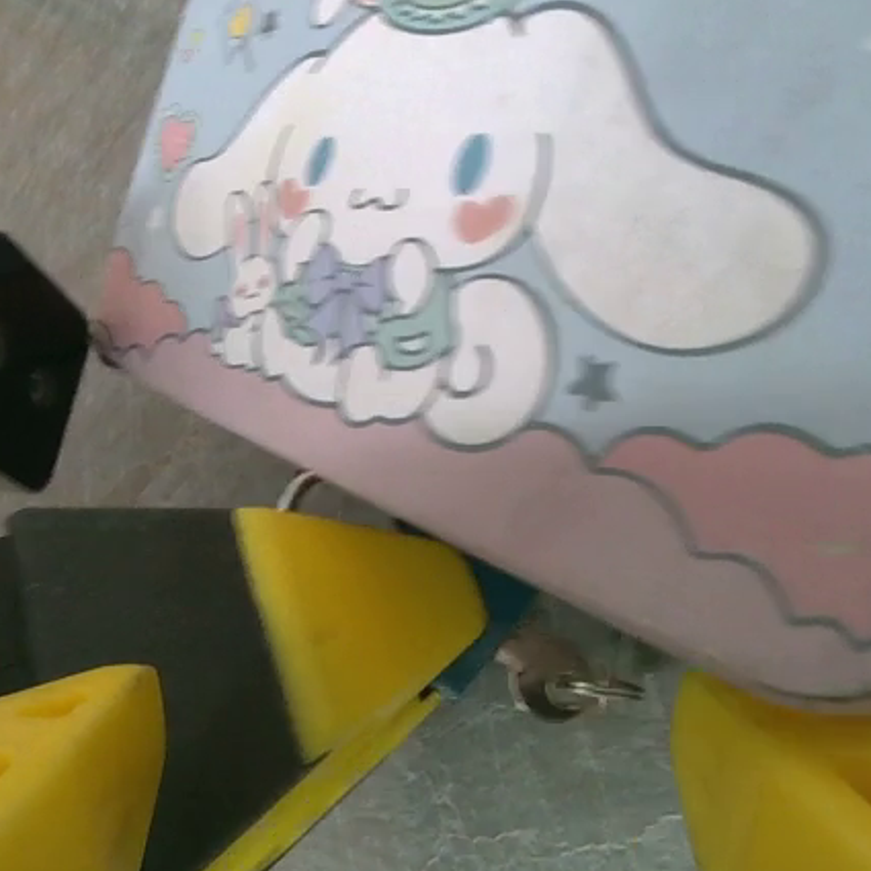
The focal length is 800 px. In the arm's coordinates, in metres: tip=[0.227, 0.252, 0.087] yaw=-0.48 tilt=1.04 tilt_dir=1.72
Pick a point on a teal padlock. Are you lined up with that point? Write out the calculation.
Teal padlock: at (503, 607)
Going straight down, the gripper lands at: (419, 704)
Gap right in the picture: about -0.014 m (measured parallel to the ground, though from here the point appears right of the landing spot)
Gap up in the picture: about 0.013 m
Picture right, in the arm's axes = (cos(yaw), sin(yaw)) = (cos(-0.48), sin(-0.48)) = (0.887, -0.462)
Picture up, in the arm's axes = (-sin(yaw), cos(yaw)) = (0.462, 0.887)
Move = gap right * picture right + gap up * picture up = -0.014 * (0.887, -0.462) + 0.013 * (0.462, 0.887) = (-0.006, 0.018) m
New position = tip + move = (0.227, 0.252) + (-0.006, 0.018) = (0.221, 0.270) m
Length of the move = sqrt((-0.006)^2 + 0.018^2) = 0.019 m
Lined up (within 0.02 m)? 0.019 < 0.02, so yes
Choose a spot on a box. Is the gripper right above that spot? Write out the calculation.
Box: at (613, 226)
Going straight down, the gripper lands at: (419, 704)
Gap right in the picture: about 0.032 m
Gap up in the picture: about 0.049 m
Picture right, in the arm's axes = (cos(yaw), sin(yaw)) = (cos(-0.48), sin(-0.48)) = (0.887, -0.462)
Picture up, in the arm's axes = (-sin(yaw), cos(yaw)) = (0.462, 0.887)
Move = gap right * picture right + gap up * picture up = 0.032 * (0.887, -0.462) + 0.049 * (0.462, 0.887) = (0.051, 0.029) m
New position = tip + move = (0.227, 0.252) + (0.051, 0.029) = (0.278, 0.281) m
Length of the move = sqrt(0.051^2 + 0.029^2) = 0.059 m
Lined up (within 0.02 m)? 0.059 >= 0.02, so no
